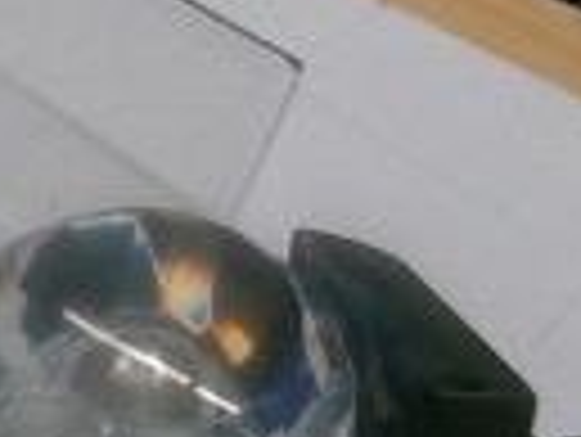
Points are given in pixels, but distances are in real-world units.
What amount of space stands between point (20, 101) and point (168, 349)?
170mm

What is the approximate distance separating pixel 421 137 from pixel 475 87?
0.137 feet

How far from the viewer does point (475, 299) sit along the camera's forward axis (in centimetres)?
30.2

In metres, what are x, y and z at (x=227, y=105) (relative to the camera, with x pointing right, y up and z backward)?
(-0.014, 0.024, -0.214)

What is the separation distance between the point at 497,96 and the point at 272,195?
0.358 ft

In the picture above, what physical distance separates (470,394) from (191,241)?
0.091ft

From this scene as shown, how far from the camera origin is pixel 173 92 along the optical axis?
220 millimetres

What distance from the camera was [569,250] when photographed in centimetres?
32.8

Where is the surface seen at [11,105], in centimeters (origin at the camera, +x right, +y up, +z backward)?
(-7.0, 2.9, -24.0)

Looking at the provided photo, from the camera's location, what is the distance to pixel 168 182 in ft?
0.743

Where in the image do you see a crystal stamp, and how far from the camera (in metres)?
(150,398), 0.080 metres

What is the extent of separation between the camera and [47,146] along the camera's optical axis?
0.239 m

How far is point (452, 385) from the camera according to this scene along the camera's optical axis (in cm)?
8.2

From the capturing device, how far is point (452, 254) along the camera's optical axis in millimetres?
314

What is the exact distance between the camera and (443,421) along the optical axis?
8.1 centimetres

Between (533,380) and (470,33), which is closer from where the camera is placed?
(533,380)

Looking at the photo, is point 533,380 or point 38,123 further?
point 533,380

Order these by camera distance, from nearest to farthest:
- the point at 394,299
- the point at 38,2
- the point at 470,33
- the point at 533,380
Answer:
the point at 394,299 → the point at 38,2 → the point at 533,380 → the point at 470,33
